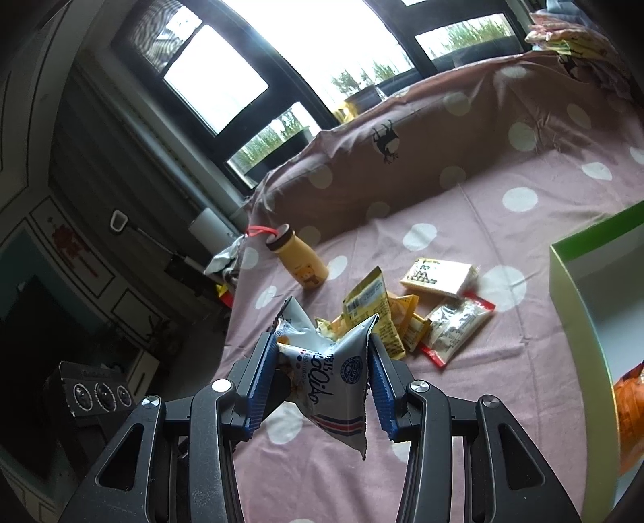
Seen from the camera, pixel 257,79 lies further off than pixel 424,410 by about 0.879 metres.
From the camera's viewpoint, the closer of pixel 413,332 and pixel 393,122 is pixel 413,332.
The z-distance from the camera to pixel 415,316 is 0.286 metres.
Pixel 455,468 sits 0.145 metres from the camera.
The segment joining pixel 455,468 and pixel 255,274 has a length of 0.642 metres.
